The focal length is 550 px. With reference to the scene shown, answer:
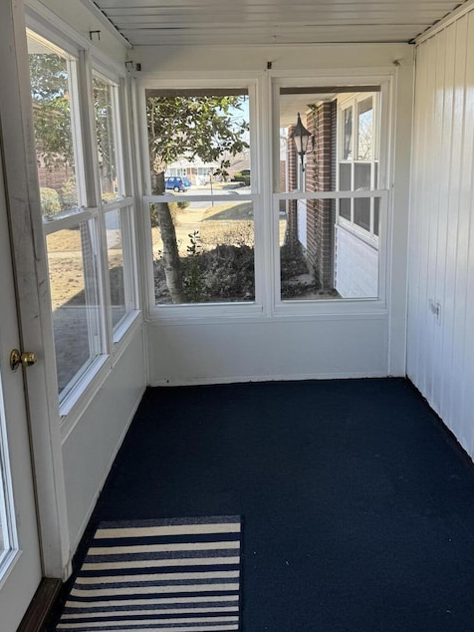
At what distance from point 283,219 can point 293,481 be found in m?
1.90

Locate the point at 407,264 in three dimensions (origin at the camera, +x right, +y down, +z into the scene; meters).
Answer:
(1.26, -0.38, 3.97)

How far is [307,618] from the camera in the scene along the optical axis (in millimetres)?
2052

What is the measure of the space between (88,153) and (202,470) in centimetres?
179

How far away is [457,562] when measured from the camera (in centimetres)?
228

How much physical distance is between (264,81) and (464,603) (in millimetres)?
3227

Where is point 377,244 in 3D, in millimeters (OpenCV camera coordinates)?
(1055, -534, 4019)

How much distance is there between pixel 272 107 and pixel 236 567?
2904mm

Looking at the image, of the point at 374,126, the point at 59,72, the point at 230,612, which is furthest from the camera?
the point at 374,126

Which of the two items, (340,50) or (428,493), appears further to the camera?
(340,50)

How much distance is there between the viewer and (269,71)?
12.1ft

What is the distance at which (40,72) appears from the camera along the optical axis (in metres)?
2.23

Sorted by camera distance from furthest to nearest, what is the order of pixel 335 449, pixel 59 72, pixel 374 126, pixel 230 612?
pixel 374 126 > pixel 335 449 > pixel 59 72 > pixel 230 612

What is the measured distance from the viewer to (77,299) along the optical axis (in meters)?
2.67

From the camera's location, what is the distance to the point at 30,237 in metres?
1.97

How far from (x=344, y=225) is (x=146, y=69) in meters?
1.79

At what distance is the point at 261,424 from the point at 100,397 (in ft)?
3.68

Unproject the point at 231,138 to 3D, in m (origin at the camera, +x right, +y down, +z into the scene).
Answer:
(-0.04, -1.28, 3.86)

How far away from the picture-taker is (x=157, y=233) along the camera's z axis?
158 inches

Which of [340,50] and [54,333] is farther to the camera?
[340,50]

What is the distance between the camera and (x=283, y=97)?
12.5ft

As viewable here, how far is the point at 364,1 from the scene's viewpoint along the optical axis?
8.76ft
